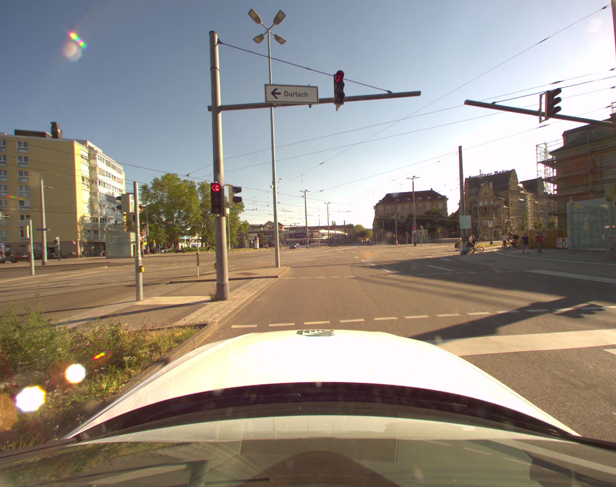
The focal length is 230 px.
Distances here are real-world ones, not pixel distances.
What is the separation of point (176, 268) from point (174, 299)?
37.0 ft

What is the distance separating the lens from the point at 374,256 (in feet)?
74.9

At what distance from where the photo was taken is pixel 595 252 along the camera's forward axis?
56.7 ft

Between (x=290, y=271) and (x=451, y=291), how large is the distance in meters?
7.62

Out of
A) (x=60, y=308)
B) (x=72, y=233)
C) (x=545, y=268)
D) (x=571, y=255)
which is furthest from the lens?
(x=72, y=233)

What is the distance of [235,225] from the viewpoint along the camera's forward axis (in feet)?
241

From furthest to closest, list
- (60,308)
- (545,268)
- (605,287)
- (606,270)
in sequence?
(545,268), (606,270), (605,287), (60,308)

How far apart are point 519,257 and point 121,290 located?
24017mm

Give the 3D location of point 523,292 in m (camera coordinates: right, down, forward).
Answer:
(6.27, 1.47, 6.84)

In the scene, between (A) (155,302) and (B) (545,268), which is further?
(B) (545,268)

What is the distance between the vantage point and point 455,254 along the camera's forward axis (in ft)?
77.5

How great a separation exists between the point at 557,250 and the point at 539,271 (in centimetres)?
1477

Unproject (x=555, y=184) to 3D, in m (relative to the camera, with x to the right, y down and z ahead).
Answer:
(29.00, -6.79, 27.54)

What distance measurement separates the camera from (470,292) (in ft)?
22.6

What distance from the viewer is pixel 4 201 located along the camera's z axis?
138 ft

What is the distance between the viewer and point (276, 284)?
8.66 meters

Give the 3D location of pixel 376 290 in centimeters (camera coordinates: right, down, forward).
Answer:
(203, 154, 735)

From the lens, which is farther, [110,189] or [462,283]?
[110,189]

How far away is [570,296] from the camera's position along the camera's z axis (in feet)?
20.8

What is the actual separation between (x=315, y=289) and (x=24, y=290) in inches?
462

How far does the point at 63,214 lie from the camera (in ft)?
146

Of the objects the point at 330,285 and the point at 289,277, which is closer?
the point at 330,285

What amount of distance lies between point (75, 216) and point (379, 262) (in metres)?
58.9
